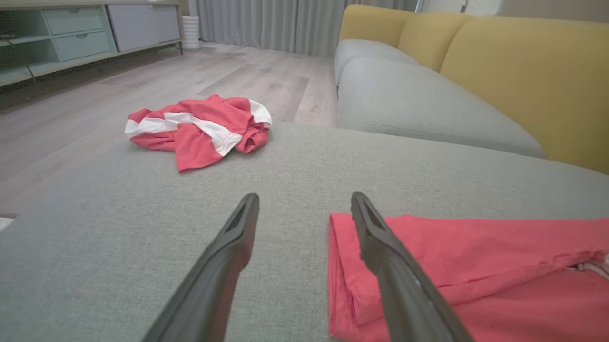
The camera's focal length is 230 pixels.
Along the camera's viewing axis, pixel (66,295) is 18 cm out.
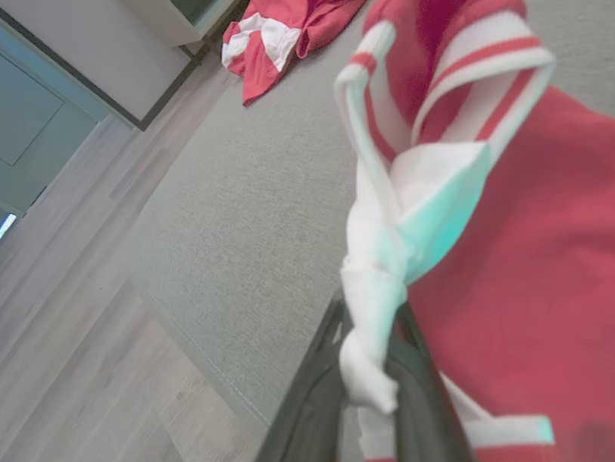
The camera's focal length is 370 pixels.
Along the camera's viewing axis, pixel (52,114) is 252 cm out.
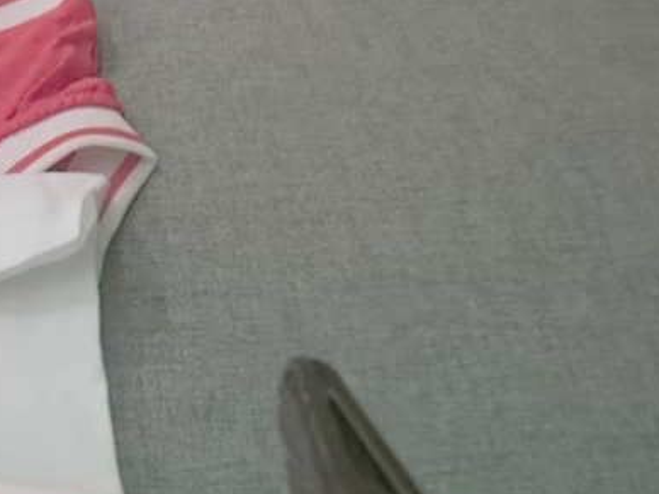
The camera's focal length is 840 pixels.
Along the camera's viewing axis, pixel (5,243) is 17 cm out.
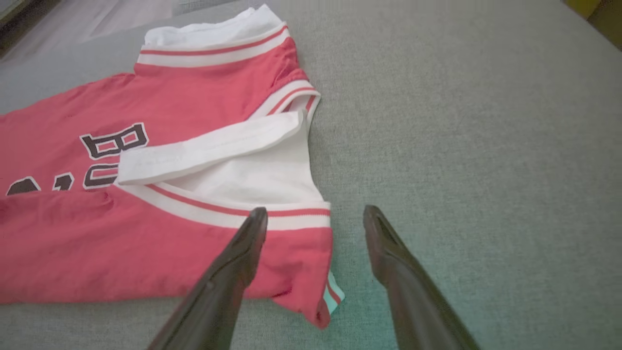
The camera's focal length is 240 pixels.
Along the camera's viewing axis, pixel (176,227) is 15 cm out.
